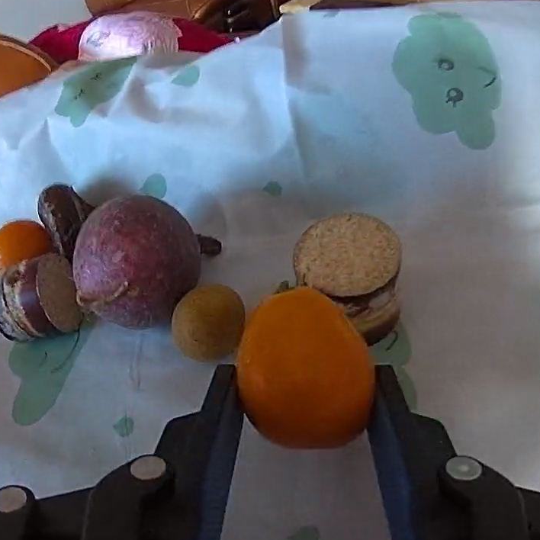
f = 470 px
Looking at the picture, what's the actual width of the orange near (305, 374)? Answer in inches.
I'd say 1.3 inches.
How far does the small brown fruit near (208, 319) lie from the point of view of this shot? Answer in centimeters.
14.8 centimeters, roughly.
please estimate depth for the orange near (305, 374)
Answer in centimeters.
It's 10.3 centimeters away.
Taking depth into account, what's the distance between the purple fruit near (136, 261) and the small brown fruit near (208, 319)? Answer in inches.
Estimated: 1.2 inches.
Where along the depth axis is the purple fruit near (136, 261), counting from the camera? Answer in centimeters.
It's roughly 14.5 centimeters from the lens.
